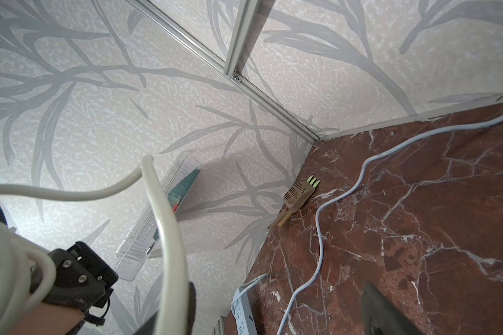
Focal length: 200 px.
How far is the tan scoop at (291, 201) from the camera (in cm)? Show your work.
Physical size ≈ 18.8 cm
Endpoints: (274, 223), (312, 177)
Size in pixels = √((312 − 274)² + (223 − 177)²) = 60 px
Distance from the camera = focal length × physical size / size in pixels = 200 × 18.8 / 60 = 62.7 cm
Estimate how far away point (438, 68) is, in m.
0.337
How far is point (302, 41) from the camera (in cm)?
43.5
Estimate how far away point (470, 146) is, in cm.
29.9
